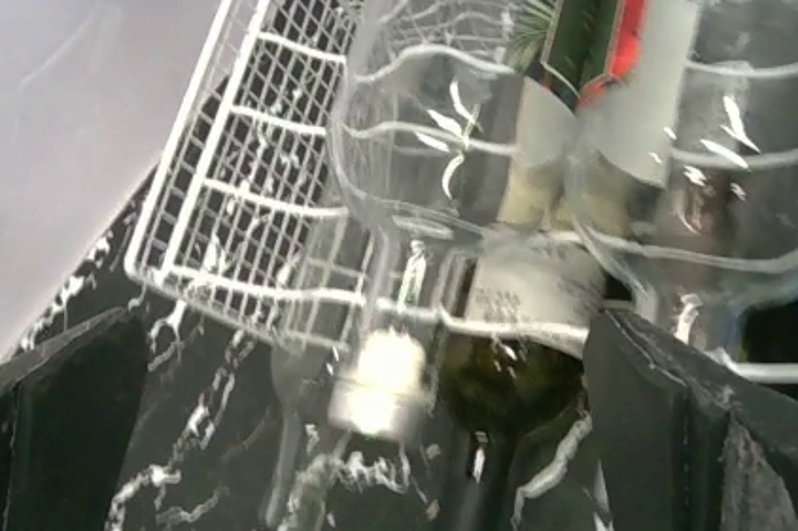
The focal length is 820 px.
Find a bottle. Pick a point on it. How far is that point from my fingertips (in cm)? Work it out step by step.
Where the fingertips would meet: at (366, 330), depth ~ 14.9 cm
Bottle: at (451, 125), depth ~ 27.3 cm
Ahead = object depth - fingertip depth = 27.3 - 14.9 = 12.4 cm
Right of the fingertips ~ 2.1 cm
Down from the fingertips ~ -5.3 cm
Distance = sqrt(ahead**2 + right**2 + down**2) = sqrt(12.4**2 + 2.1**2 + (-5.3)**2) = 13.6 cm
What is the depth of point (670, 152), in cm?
24.9
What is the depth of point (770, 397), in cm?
10.0
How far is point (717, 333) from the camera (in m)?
0.252
